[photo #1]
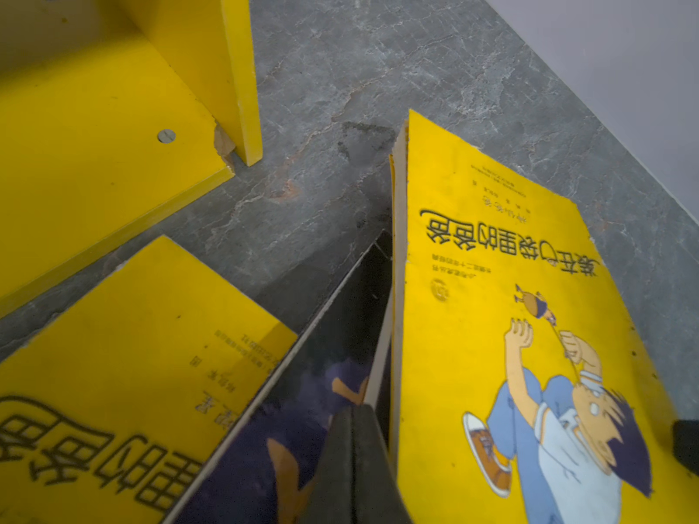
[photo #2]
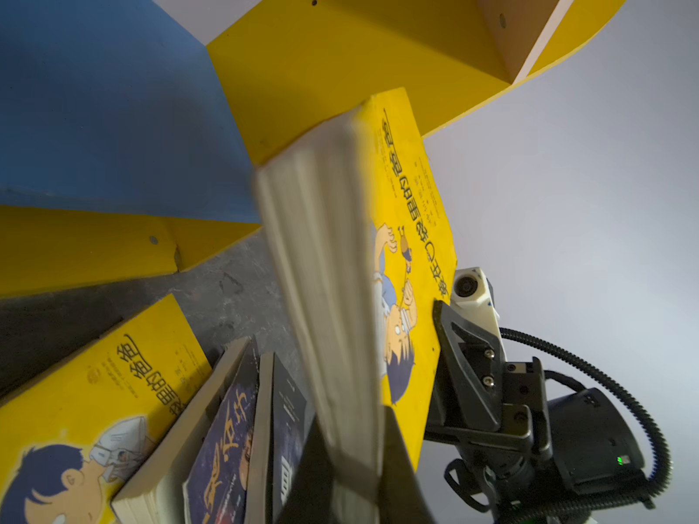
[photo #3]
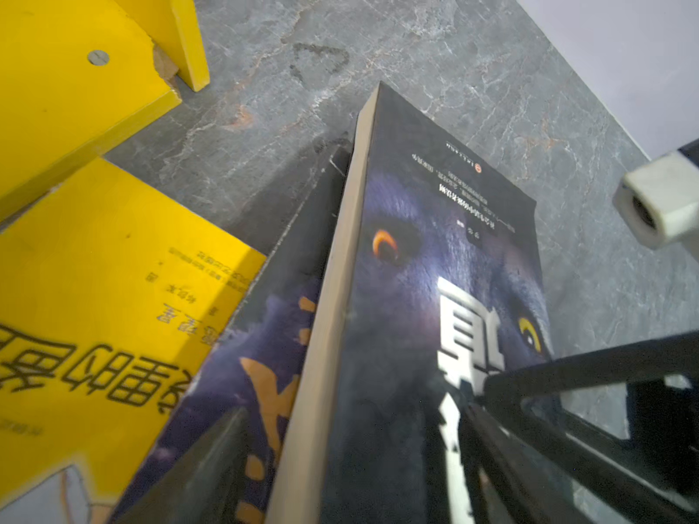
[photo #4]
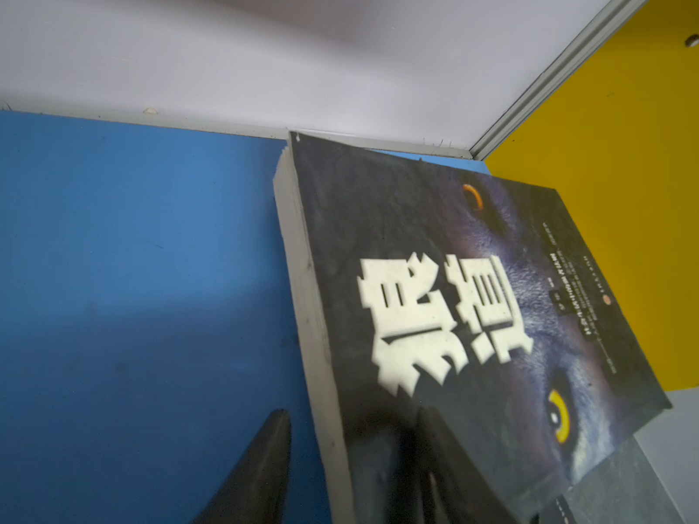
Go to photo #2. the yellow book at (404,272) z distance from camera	13.0 centimeters
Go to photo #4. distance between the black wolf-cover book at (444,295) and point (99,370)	12.2 centimeters
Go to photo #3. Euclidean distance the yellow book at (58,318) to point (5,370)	1.8 centimeters
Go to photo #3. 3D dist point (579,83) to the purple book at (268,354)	38.5 centimeters
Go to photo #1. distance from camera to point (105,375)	10.3 centimeters
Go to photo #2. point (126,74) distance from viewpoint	20.0 centimeters
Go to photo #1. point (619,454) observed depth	13.1 centimeters
